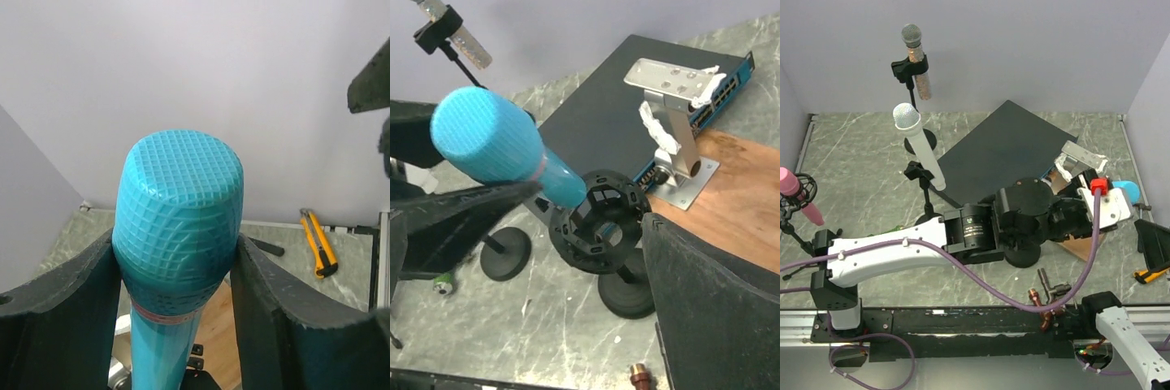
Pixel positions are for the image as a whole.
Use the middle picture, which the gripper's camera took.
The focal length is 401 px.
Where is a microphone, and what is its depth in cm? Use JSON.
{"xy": [493, 141], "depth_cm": 18.0}
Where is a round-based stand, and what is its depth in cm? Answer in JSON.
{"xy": [628, 295], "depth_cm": 59.8}
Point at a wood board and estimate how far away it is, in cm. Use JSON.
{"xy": [766, 195], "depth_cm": 57.9}
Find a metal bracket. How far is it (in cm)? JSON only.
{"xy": [674, 122], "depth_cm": 50.4}
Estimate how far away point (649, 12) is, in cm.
84.6
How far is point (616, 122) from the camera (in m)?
0.757
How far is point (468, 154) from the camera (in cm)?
18.0
